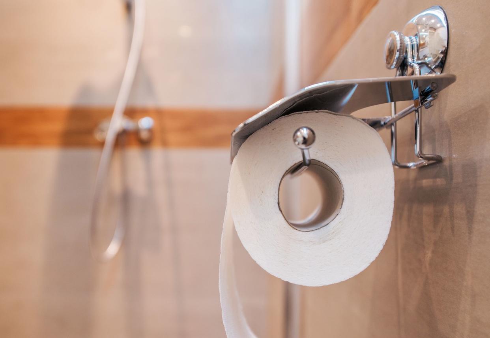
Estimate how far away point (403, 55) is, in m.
0.315
